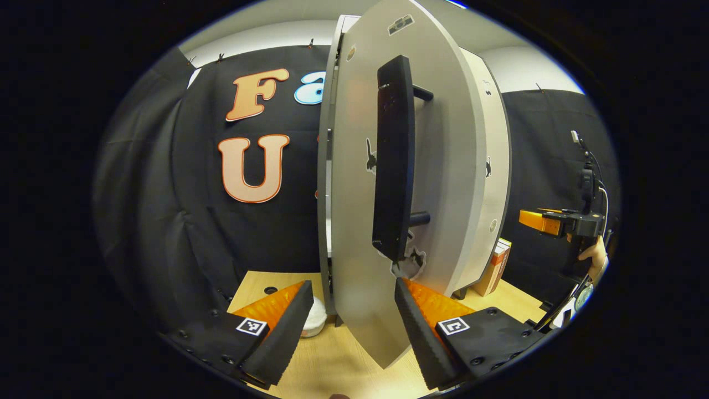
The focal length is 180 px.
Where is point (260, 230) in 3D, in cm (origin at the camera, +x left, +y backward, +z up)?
(40.9, -68.6, -14.7)

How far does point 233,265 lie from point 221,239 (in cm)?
17.1

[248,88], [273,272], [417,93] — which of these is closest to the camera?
[417,93]

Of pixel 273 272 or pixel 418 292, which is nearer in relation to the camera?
pixel 418 292

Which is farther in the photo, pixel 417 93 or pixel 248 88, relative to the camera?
pixel 248 88

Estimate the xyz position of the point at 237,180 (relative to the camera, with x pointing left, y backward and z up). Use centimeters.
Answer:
(47.8, -60.6, 9.6)

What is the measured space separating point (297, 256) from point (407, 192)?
779 millimetres

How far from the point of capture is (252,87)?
0.528 meters

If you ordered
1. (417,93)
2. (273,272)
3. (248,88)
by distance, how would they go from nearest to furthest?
(417,93), (248,88), (273,272)

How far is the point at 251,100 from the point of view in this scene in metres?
0.545

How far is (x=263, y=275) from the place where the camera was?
67.6 centimetres

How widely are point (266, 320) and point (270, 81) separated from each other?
0.886 metres

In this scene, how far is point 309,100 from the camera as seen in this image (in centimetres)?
61.4

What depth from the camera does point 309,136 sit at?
2.108 ft

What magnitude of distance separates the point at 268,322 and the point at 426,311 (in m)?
0.096

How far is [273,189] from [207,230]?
1.352 feet

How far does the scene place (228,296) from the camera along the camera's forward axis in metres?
0.674

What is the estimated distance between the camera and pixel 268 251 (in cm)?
71.8

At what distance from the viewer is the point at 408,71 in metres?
0.080

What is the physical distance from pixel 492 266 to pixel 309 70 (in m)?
1.188

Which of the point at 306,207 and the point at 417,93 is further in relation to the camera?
the point at 306,207

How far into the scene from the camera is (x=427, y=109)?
0.108 metres

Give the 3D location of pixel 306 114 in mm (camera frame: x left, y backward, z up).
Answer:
(194, -623, 396)
